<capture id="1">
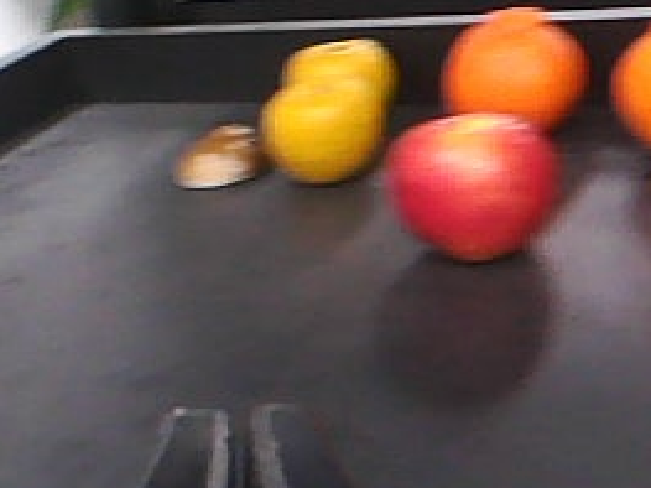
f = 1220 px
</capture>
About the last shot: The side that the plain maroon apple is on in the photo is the right.
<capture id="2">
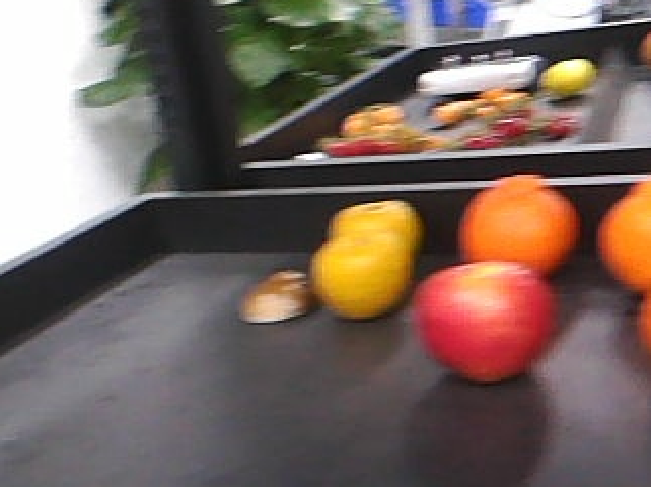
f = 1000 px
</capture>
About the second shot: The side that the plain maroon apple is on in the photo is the right.
